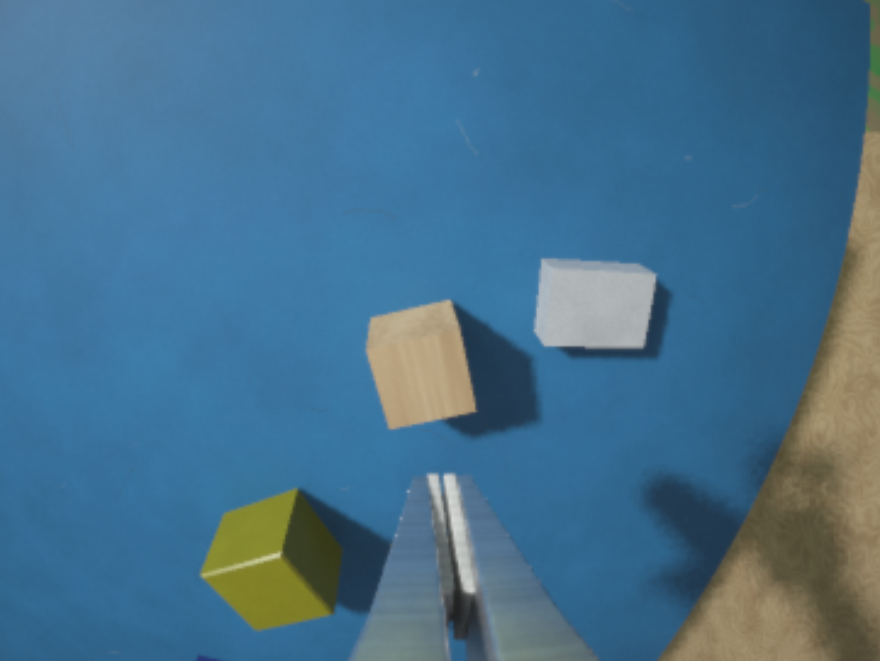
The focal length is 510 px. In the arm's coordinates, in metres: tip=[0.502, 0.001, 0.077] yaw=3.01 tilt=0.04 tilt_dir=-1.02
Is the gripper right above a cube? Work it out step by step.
Cube: pixel (420, 364)
Where the gripper would land: (424, 357)
Offset right in the image ≈ -0.002 m
Offset up in the image ≈ -0.002 m
Image right, in the arm's axes = (cos(yaw), sin(yaw)) = (cos(3.01), sin(3.01)) = (-0.991, 0.131)
Image up, in the arm's axes = (-sin(yaw), cos(yaw)) = (-0.131, -0.991)
Move = offset right * image right + offset up * image up = -0.002 * (-0.991, 0.131) + (-0.002) * (-0.131, -0.991) = (0.002, 0.002) m
Target = tip + move = (0.502, 0.001) + (0.002, 0.002) = (0.504, 0.003) m
Length of the move = sqrt(0.002^2 + 0.002^2) = 0.003 m
Lined up (within 0.02 m)? 0.003 < 0.02, so yes
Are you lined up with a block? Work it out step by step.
Block: pixel (593, 303)
Where the gripper would land: (424, 357)
Offset right in the image ≈ 0.057 m
Offset up in the image ≈ 0.013 m
Image right, in the arm's axes = (cos(yaw), sin(yaw)) = (cos(3.01), sin(3.01)) = (-0.991, 0.131)
Image up, in the arm's axes = (-sin(yaw), cos(yaw)) = (-0.131, -0.991)
Move = offset right * image right + offset up * image up = 0.057 * (-0.991, 0.131) + 0.013 * (-0.131, -0.991) = (-0.058, -0.005) m
Target = tip + move = (0.502, 0.001) + (-0.058, -0.005) = (0.444, -0.004) m
Length of the move = sqrt((-0.058)^2 + (-0.005)^2) = 0.058 m
Lined up (within 0.02 m)? 0.058 >= 0.02, so no
